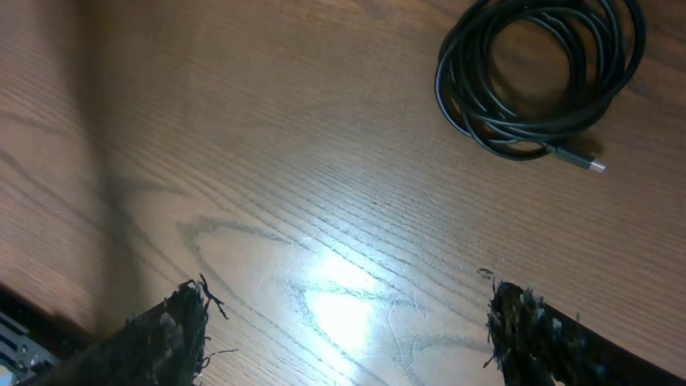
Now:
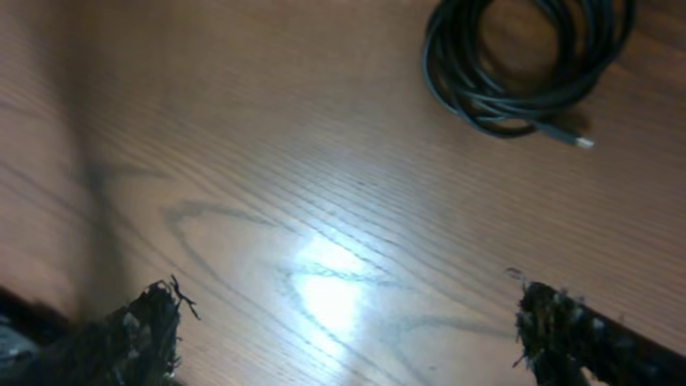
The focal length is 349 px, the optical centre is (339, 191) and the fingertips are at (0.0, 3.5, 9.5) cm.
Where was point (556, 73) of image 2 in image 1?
[567, 98]
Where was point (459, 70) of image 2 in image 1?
[471, 94]
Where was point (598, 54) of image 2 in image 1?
[609, 79]
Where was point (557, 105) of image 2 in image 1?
[570, 129]
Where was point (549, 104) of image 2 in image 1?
[561, 128]
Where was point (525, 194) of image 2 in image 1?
[538, 216]
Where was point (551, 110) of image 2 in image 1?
[563, 134]
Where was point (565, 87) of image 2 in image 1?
[577, 111]
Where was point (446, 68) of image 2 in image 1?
[458, 92]
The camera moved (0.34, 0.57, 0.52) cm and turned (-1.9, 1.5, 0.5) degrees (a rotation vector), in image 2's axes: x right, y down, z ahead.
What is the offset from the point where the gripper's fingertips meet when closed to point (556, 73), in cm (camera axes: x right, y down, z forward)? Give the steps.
Same point in image 1: (567, 98)
Lens distortion: small, but there's too little parallax to triangulate reliably
Depth ≈ 21.2 cm
Right of the camera = (x − centre x) × depth / focal length = (556 − 339) × 21.2 / 349 = 13.2 cm
Down from the camera = (y − centre y) × depth / focal length = (73 − 191) × 21.2 / 349 = -7.2 cm
From the fingertips = (right, down, depth) − fingertips = (13.2, -7.2, 21.2) − (0.0, 3.5, 9.5) = (13.2, -10.7, 11.7) cm
Between the fingers? no
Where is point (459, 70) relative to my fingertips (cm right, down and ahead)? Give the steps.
Same point in image 1: (471, 94)
Lens distortion: small, but there's too little parallax to triangulate reliably
Depth ≈ 21.2 cm
Right of the camera = (x − centre x) × depth / focal length = (459 − 339) × 21.2 / 349 = 7.3 cm
Down from the camera = (y − centre y) × depth / focal length = (70 − 191) × 21.2 / 349 = -7.4 cm
From the fingertips = (right, down, depth) − fingertips = (7.3, -7.4, 21.2) − (0.0, 3.5, 9.5) = (7.3, -10.9, 11.7) cm
Between the fingers? no
